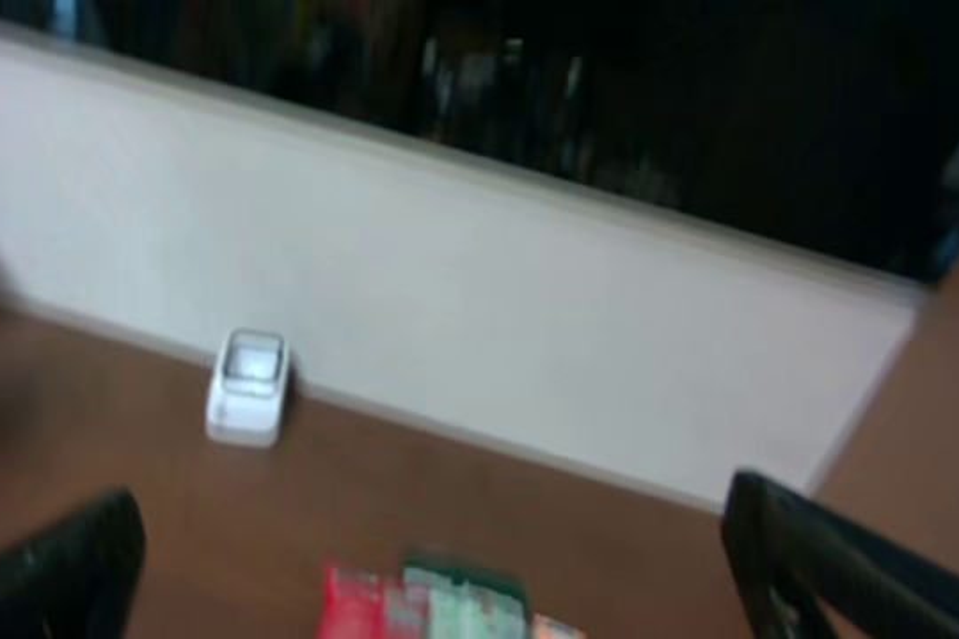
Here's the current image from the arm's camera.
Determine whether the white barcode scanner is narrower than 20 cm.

yep

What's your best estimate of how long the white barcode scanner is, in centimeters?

15.3 cm

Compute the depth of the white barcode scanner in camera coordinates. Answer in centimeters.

74.5 cm

